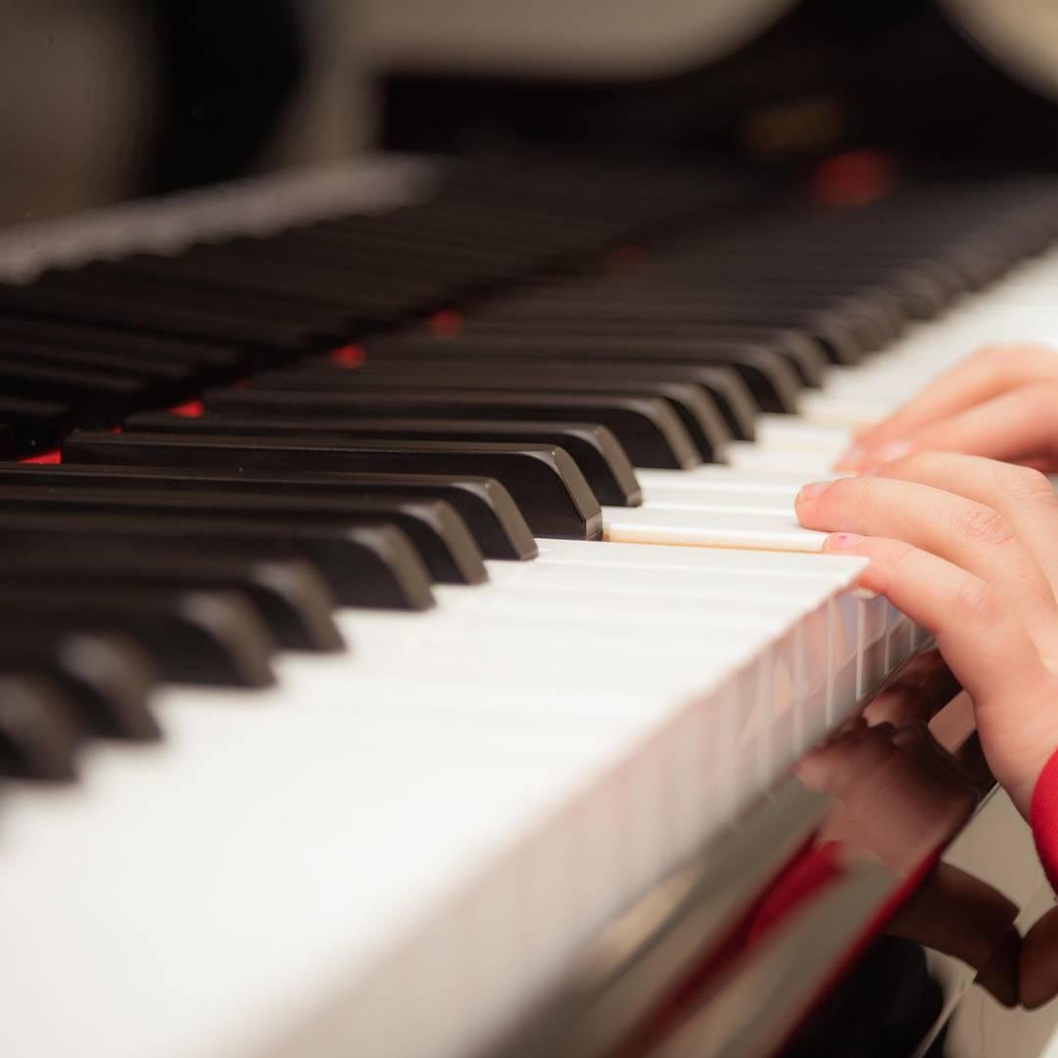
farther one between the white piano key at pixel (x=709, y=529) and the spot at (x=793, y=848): the white piano key at pixel (x=709, y=529)
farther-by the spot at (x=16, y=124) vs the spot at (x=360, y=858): 237 mm
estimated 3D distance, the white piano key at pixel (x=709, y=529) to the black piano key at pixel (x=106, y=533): 102 mm
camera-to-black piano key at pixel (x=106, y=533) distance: 410 mm
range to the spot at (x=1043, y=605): 441 mm
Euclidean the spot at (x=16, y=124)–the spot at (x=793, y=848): 267 mm
